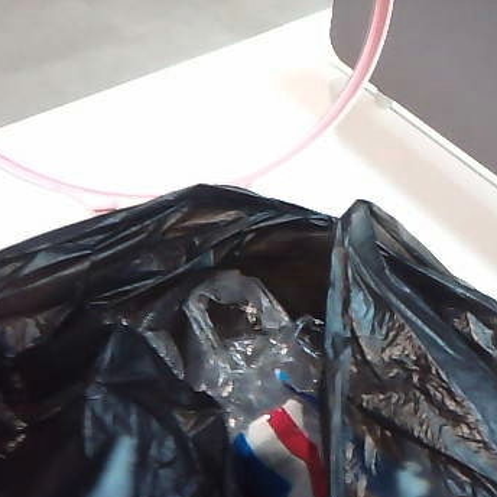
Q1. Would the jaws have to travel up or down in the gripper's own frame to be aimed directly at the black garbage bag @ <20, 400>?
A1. down

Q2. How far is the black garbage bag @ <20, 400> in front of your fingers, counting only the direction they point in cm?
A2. 9.7 cm

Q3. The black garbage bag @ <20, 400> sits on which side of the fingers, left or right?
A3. left

